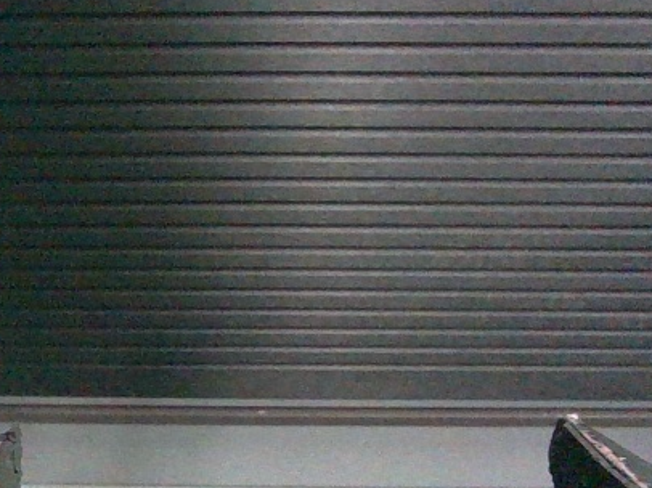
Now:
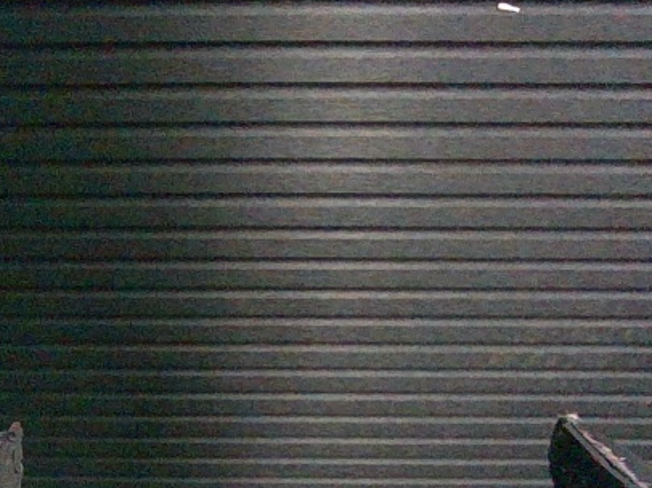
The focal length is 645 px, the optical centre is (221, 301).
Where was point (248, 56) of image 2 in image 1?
[246, 24]
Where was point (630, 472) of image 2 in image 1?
on the gripper
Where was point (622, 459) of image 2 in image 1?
on the gripper
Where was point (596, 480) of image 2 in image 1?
on the gripper
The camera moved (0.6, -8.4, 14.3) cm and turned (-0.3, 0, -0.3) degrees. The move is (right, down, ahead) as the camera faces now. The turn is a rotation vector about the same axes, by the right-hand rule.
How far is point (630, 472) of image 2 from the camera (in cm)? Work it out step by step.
Match in image 1: it moves with the camera, so can't triangulate
Estimated depth ~ 8.2 cm
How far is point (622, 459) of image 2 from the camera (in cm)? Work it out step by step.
Match in image 1: it moves with the camera, so can't triangulate
Estimated depth ~ 8.4 cm
